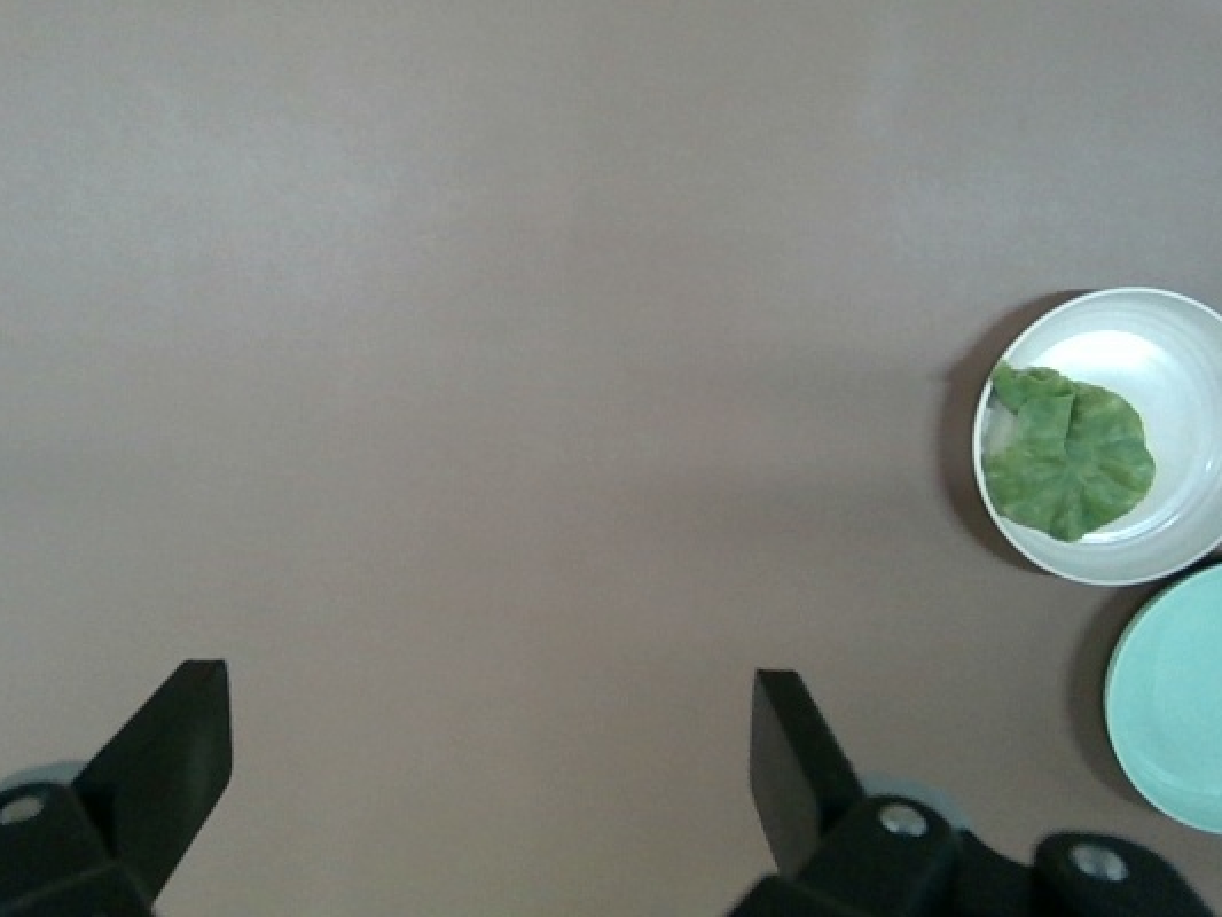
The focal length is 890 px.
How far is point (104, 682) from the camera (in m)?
0.621
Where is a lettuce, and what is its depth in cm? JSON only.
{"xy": [1069, 452], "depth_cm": 58.4}
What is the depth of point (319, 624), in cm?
61.7
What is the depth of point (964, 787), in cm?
63.2
